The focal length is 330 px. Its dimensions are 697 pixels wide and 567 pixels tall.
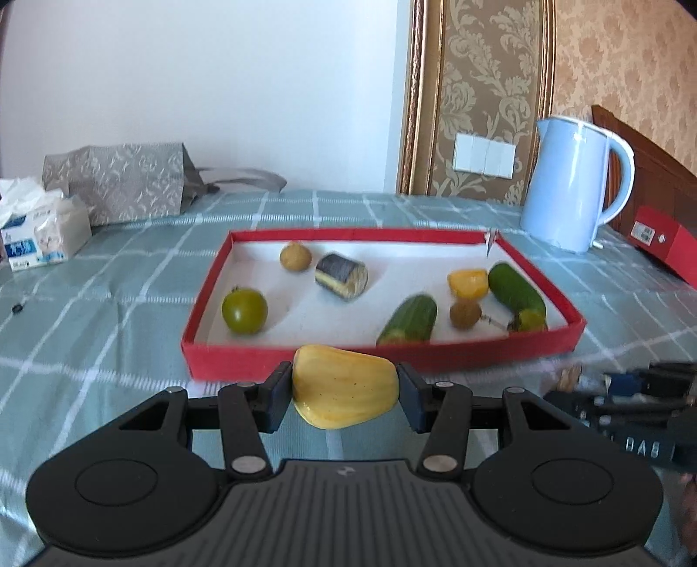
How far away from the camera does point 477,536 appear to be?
0.039 metres

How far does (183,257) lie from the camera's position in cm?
34.9

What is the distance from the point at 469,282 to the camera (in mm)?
294

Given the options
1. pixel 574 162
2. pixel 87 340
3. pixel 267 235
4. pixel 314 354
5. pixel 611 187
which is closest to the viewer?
pixel 314 354

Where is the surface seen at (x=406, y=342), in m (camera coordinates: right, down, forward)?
(0.039, 0.033, 0.201)

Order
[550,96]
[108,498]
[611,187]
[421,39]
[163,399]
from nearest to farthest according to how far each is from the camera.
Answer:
[108,498], [163,399], [421,39], [550,96], [611,187]

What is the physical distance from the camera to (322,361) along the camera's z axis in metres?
0.137

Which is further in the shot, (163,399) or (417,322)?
(417,322)

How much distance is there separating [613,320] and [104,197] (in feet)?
2.441

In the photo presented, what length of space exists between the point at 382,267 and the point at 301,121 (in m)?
0.525

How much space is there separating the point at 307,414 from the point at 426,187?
2.218ft

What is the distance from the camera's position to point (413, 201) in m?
0.615

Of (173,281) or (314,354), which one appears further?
(173,281)

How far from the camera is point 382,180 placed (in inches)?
30.98

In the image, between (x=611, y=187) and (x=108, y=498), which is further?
(x=611, y=187)

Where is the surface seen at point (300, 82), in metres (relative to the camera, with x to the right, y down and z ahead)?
(-0.103, -0.481, 0.640)

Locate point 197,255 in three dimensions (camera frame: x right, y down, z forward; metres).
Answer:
(-0.175, -0.041, 0.358)

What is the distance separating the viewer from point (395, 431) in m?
0.179

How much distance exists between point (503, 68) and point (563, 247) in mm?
471

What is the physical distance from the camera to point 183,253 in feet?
1.179

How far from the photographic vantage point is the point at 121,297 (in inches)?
10.59

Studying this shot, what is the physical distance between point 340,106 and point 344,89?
0.044 meters

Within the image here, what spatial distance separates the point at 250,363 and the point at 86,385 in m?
0.133
